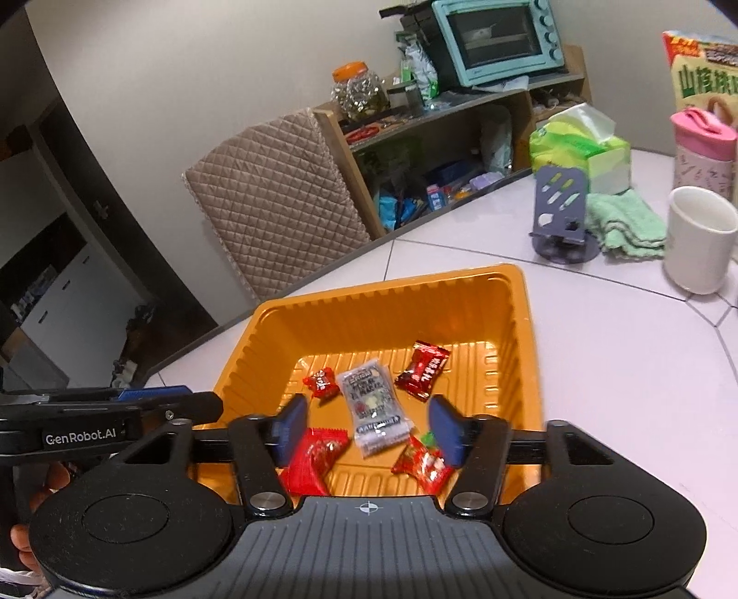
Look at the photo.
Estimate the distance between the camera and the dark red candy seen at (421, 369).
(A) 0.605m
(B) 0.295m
B
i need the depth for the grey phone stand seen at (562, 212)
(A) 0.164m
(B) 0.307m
B
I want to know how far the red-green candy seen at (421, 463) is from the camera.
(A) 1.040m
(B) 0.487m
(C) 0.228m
C
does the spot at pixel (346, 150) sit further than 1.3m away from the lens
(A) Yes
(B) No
B
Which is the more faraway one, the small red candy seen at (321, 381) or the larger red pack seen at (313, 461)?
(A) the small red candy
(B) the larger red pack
A
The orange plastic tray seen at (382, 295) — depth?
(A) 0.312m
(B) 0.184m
A
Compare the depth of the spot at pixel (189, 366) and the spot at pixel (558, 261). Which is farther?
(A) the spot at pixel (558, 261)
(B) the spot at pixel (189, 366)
B
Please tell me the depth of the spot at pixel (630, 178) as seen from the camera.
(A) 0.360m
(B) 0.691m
A
